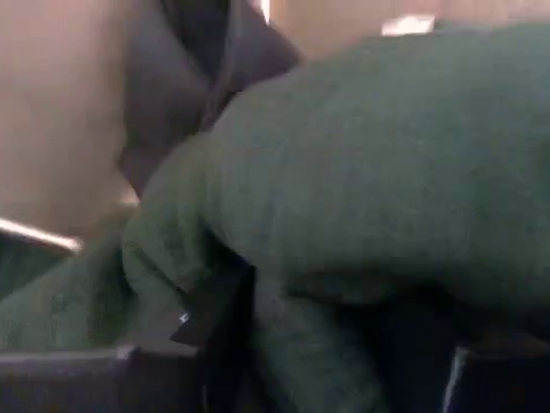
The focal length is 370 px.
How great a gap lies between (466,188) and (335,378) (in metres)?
0.045

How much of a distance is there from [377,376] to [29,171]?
19.1 centimetres

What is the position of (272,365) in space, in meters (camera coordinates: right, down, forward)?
(-0.001, 0.035, 0.081)

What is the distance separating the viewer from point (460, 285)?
0.068m

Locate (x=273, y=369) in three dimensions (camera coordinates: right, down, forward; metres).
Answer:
(0.000, 0.036, 0.081)

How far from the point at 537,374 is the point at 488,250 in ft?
0.076

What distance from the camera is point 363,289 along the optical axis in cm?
7.5

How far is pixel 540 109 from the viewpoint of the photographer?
2.57 inches

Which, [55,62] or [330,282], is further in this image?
[55,62]

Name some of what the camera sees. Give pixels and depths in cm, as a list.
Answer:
- dark green garment [418,172]: 6.6 cm

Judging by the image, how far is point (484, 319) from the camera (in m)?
0.068

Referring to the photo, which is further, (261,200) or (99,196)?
(99,196)

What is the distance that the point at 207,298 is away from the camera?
75 mm

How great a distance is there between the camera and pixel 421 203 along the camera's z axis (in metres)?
0.065

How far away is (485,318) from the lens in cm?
6.9

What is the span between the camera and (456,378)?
62 mm

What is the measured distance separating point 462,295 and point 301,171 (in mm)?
38
